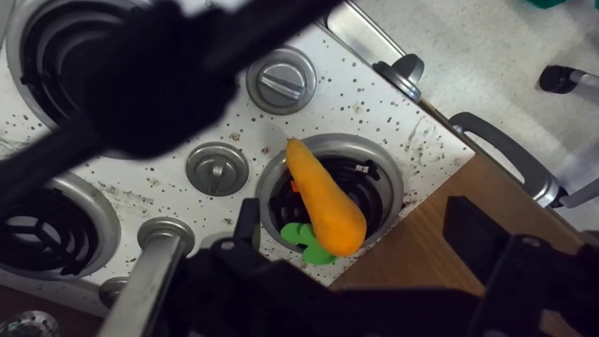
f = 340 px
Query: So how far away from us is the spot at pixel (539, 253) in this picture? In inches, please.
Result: approx. 4.0 inches
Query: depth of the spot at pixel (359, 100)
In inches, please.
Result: approx. 11.0 inches
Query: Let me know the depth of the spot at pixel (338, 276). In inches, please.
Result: approx. 14.7 inches
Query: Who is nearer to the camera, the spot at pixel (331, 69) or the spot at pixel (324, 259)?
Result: the spot at pixel (331, 69)
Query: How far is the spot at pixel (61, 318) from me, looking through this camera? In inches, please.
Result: approx. 14.4 inches
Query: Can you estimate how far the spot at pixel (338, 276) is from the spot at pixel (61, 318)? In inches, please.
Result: approx. 11.8 inches
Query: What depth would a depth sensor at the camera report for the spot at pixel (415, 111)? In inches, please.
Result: approx. 11.3 inches
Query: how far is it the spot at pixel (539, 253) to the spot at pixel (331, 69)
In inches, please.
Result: approx. 7.8 inches
